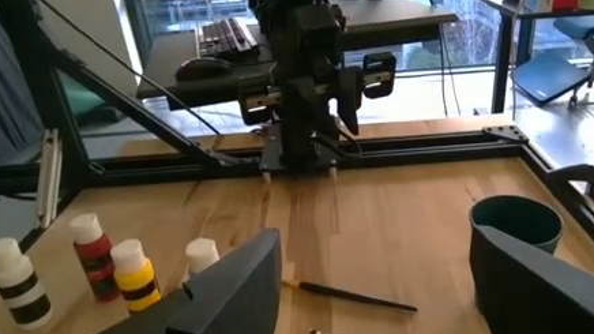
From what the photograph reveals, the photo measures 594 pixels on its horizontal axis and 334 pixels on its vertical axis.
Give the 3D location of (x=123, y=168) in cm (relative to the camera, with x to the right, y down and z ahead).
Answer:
(-29.2, 0.2, 78.4)

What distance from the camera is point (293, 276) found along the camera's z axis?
511 millimetres

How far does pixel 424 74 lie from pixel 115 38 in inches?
93.98

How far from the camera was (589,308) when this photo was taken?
60mm

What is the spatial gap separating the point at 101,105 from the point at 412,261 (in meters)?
3.36

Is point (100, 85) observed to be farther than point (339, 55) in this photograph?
Yes

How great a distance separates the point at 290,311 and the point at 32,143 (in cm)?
312.1

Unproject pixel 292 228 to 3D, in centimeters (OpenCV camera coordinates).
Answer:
(-0.4, 8.2, 59.6)

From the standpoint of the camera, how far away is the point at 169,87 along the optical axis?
0.99 meters

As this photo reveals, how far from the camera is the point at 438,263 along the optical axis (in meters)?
0.50

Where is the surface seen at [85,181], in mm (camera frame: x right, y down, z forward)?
(-339, 24, 750)

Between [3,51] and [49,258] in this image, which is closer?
[49,258]

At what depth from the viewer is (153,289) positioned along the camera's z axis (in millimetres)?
447

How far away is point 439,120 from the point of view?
0.83 m

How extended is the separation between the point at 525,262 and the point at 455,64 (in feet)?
12.53

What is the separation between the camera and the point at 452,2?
11.046 feet

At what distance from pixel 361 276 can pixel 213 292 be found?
1.459 feet

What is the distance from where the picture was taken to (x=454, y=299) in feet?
1.46

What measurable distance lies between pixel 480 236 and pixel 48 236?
0.67 meters

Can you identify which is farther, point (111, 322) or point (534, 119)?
point (534, 119)

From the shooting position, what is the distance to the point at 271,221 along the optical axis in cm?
61.4

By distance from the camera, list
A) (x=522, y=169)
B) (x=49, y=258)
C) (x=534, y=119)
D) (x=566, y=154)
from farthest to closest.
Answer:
(x=534, y=119) > (x=566, y=154) > (x=522, y=169) > (x=49, y=258)

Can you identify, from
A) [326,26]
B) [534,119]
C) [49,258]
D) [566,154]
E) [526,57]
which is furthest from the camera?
[526,57]
